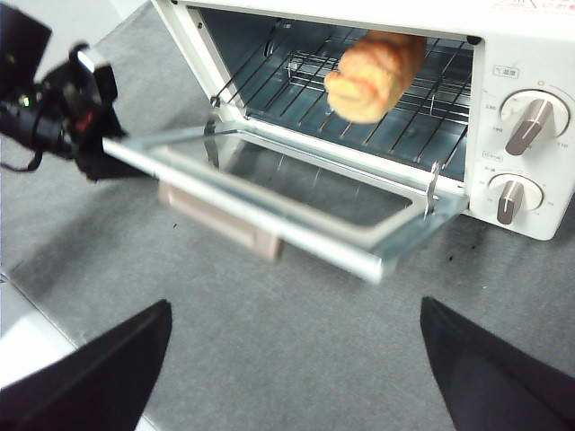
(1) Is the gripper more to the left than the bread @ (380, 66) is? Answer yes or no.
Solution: yes
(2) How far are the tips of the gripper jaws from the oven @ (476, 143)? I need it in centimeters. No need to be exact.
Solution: approx. 21 centimeters
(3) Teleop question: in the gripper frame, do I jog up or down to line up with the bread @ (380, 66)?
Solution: up
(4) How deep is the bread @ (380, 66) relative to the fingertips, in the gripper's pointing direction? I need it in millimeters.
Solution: approx. 245 millimeters
